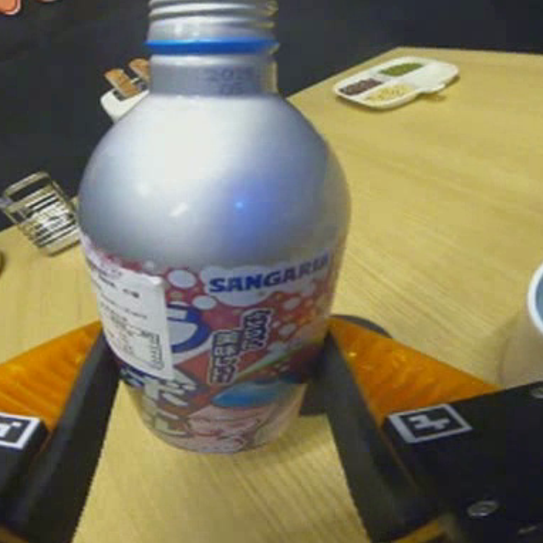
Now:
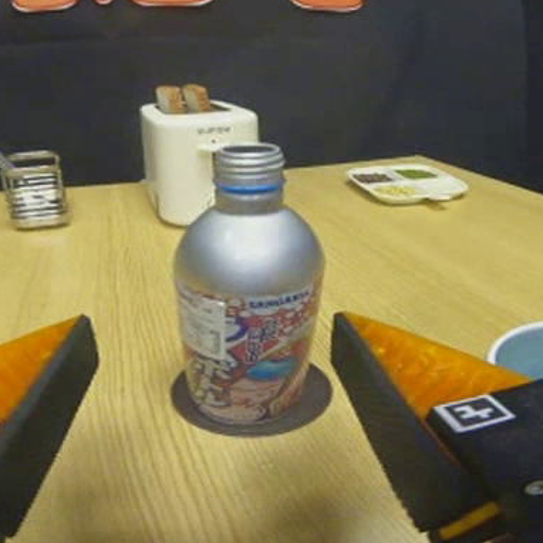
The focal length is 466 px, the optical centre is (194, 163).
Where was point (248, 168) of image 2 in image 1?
moved
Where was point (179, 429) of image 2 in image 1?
hidden
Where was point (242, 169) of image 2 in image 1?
moved
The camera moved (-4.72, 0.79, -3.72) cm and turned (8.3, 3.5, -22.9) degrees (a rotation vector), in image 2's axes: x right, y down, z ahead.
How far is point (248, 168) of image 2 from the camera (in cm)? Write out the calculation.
Match in image 1: it moved, so can't triangulate
Depth by eye ≈ 18.4 cm
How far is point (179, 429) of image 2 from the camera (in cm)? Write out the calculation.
Match in image 1: hidden, so can't triangulate
Depth by eye ≈ 20.9 cm
